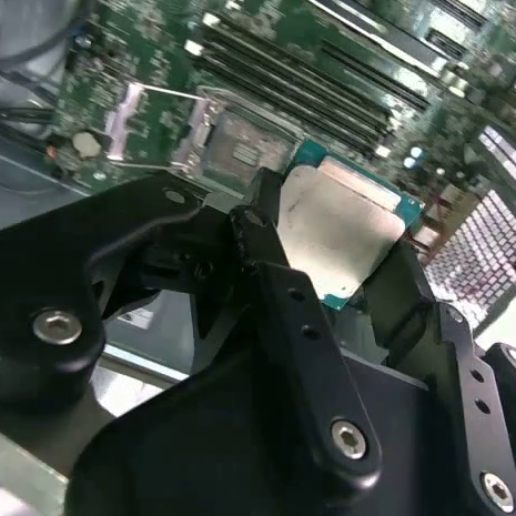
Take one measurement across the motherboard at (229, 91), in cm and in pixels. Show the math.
Actual span ≈ 32.3 cm
Endpoints: (62, 91), (504, 91)
Span in pixels = 504 - 62 = 442 px
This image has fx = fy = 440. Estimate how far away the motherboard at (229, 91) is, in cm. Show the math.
Depth = focal length × actual span / span in pixels = 440 × 32.3 / 442 = 32.2 cm
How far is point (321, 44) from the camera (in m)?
0.30
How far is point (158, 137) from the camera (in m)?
0.34
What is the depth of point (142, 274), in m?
0.10
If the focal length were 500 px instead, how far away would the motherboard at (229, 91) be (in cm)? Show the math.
Depth = focal length × actual span / span in pixels = 500 × 32.3 / 442 = 36.5 cm
